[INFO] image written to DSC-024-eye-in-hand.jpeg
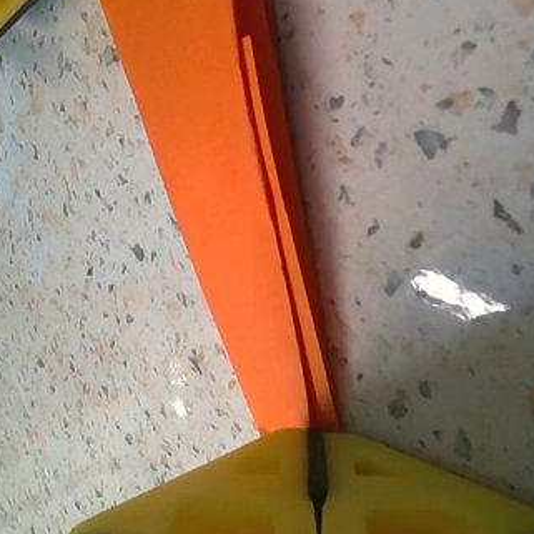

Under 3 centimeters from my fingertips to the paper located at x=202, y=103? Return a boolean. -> false
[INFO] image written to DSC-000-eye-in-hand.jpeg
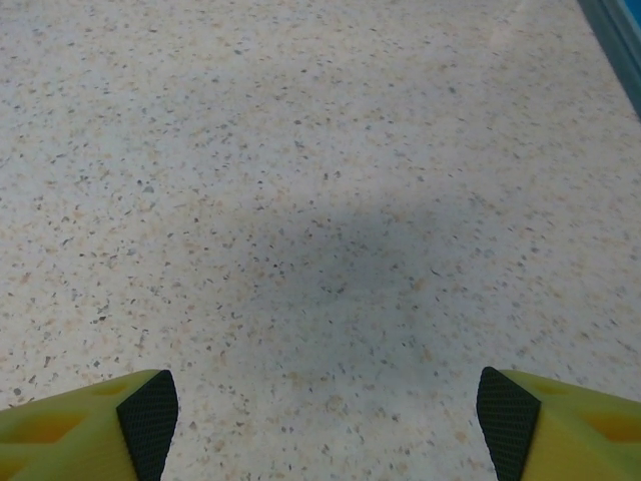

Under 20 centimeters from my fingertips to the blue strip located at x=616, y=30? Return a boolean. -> false
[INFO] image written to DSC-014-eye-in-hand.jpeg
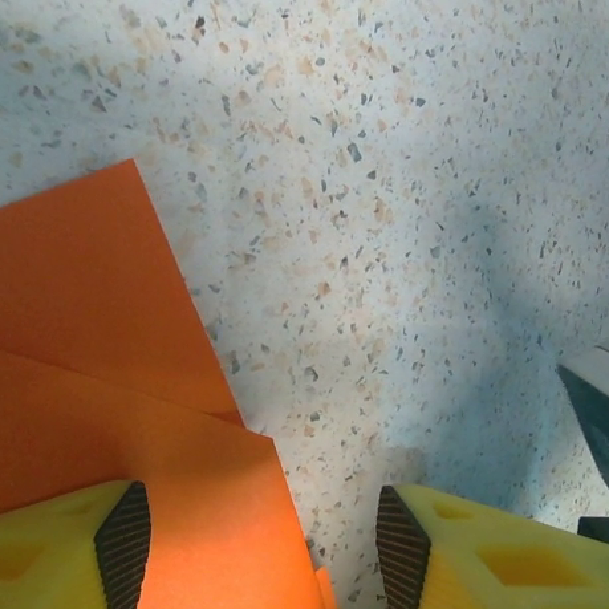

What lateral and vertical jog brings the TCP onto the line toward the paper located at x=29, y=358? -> That's 3.5 centimeters left and 3.2 centimeters up.
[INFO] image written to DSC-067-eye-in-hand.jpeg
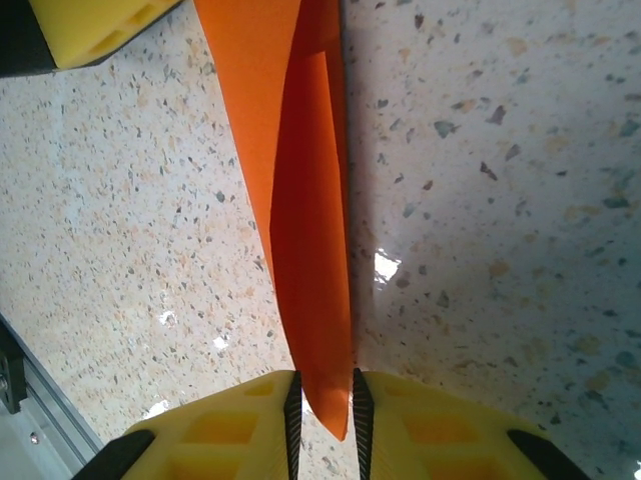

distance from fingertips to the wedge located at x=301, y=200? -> The fingertips are 4.5 centimeters from the wedge located at x=301, y=200.
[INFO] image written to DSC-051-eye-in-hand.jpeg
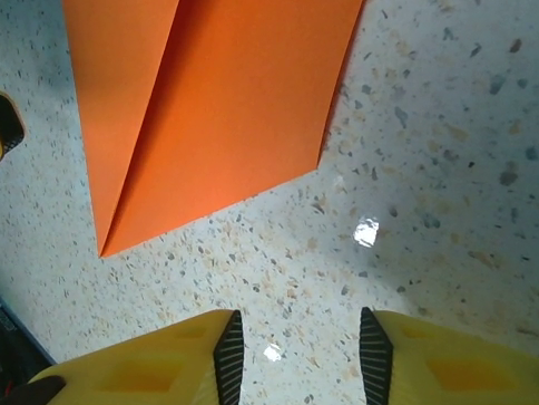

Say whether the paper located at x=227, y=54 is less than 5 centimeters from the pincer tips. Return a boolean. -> false
